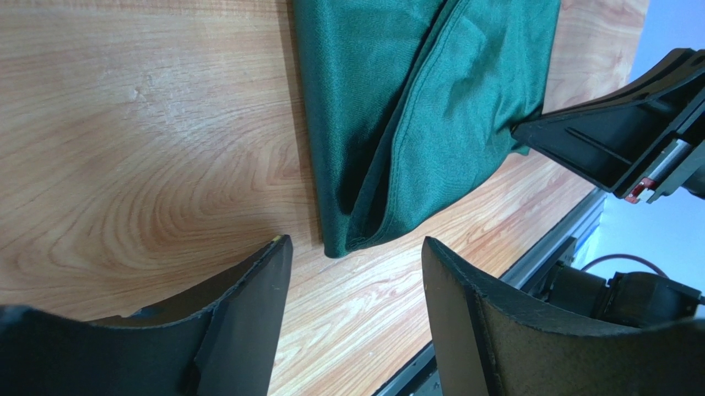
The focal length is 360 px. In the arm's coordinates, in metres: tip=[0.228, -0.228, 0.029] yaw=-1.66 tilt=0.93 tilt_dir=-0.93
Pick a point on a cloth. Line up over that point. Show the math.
Cloth: pixel (424, 70)
Going straight down, the gripper lands at: (329, 235)
Gap right in the image: about 0.054 m
Gap up in the image: about 0.072 m
Image right, in the arm's axes = (cos(yaw), sin(yaw)) = (cos(-1.66), sin(-1.66)) = (-0.089, -0.996)
Image up, in the arm's axes = (-sin(yaw), cos(yaw)) = (0.996, -0.089)
Move = gap right * image right + gap up * image up = 0.054 * (-0.089, -0.996) + 0.072 * (0.996, -0.089) = (0.067, -0.060) m
Goal = tip + move = (0.228, -0.228) + (0.067, -0.060) = (0.295, -0.288) m
Length of the move = sqrt(0.067^2 + (-0.060)^2) = 0.090 m
Already lined up (within 0.02 m)? 0.090 >= 0.02, so no
